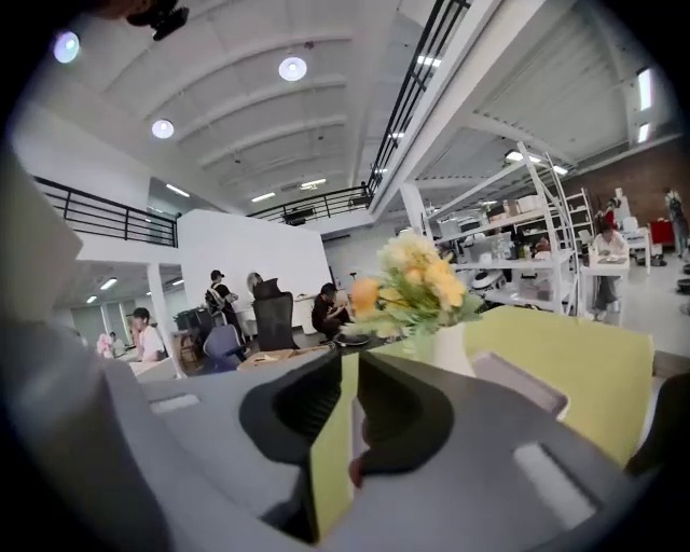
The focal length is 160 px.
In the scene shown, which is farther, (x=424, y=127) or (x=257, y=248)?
(x=257, y=248)

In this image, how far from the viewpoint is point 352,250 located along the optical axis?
6063 millimetres

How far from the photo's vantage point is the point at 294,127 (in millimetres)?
4267

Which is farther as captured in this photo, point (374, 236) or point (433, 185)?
point (374, 236)

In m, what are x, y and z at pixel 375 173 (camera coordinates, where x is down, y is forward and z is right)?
(-3.098, 4.612, 0.871)

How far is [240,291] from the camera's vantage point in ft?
10.942

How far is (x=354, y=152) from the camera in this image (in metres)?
5.253

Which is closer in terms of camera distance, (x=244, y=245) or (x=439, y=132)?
(x=439, y=132)

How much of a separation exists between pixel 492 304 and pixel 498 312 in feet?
4.895

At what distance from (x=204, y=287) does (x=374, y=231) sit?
563.7cm

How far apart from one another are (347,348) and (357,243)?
4475 millimetres

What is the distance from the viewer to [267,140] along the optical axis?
4.380 metres

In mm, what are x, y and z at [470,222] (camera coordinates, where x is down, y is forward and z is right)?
(-613, 1697, 1513)

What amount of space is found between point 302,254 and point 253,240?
1158 mm

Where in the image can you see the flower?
[415,286]

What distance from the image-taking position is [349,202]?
551.6 cm

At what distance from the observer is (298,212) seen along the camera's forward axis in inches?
207.00

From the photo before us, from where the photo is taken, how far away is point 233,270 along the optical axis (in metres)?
3.284
